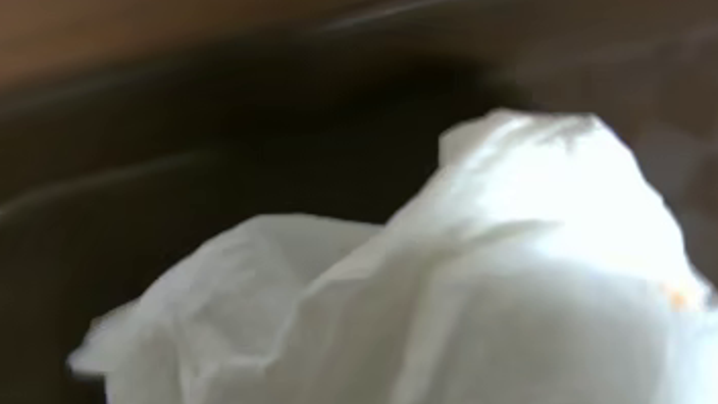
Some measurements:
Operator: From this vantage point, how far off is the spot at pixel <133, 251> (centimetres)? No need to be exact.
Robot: 12 centimetres
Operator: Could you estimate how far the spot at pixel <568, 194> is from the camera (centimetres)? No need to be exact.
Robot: 10 centimetres
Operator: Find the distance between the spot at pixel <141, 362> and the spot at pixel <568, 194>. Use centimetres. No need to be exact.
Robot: 7 centimetres
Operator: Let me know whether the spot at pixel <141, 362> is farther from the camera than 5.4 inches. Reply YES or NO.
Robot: NO
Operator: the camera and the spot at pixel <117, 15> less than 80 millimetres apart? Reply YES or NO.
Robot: NO
